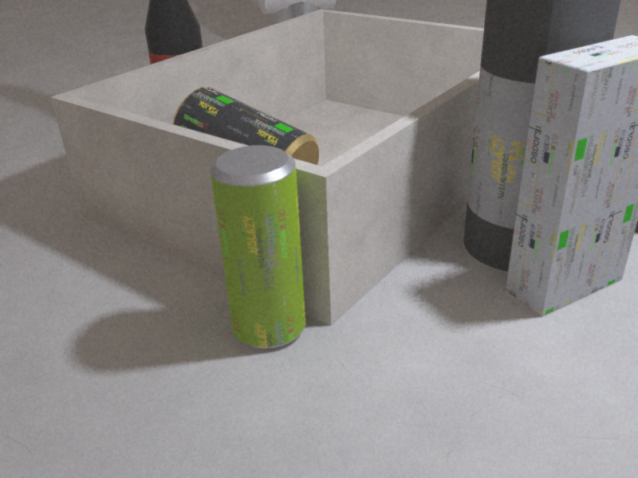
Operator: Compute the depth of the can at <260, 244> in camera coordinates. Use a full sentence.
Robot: The can at <260, 244> lies at roughly 39.1 cm from the camera.
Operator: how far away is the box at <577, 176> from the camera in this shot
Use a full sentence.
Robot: The box at <577, 176> is at a depth of 40.5 cm.
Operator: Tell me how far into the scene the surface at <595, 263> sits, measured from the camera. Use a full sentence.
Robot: In this image, the depth of the surface at <595, 263> is roughly 46.3 cm.
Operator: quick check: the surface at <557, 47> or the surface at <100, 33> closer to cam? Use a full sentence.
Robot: Of the surface at <557, 47> and the surface at <100, 33>, the lower depth value goes to the surface at <557, 47>.
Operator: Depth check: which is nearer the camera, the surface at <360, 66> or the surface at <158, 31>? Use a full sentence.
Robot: Of the surface at <360, 66> and the surface at <158, 31>, the lower depth value goes to the surface at <158, 31>.
